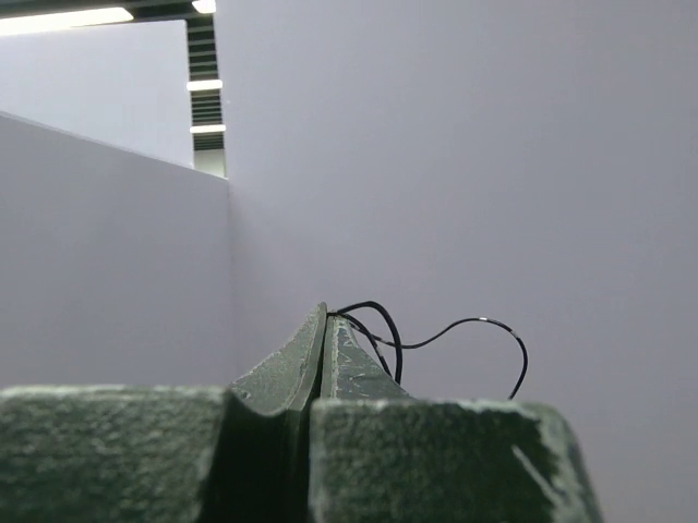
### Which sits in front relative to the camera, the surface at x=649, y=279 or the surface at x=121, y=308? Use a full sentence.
Between the surface at x=649, y=279 and the surface at x=121, y=308, the one more in the foreground is the surface at x=121, y=308.

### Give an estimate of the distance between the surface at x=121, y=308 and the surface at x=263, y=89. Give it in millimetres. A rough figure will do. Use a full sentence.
The 3D distance between the surface at x=121, y=308 and the surface at x=263, y=89 comes to 432 millimeters.

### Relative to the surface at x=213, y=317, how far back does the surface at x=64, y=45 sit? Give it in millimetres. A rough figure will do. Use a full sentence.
Depth-wise, the surface at x=64, y=45 exceeds the surface at x=213, y=317 by 117 millimeters.

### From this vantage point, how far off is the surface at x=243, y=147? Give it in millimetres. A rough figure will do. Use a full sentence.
The estimated depth of the surface at x=243, y=147 from the camera is 745 millimeters.

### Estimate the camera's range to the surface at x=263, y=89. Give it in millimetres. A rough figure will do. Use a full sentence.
From the viewpoint of this photo, the surface at x=263, y=89 is 730 millimeters away.

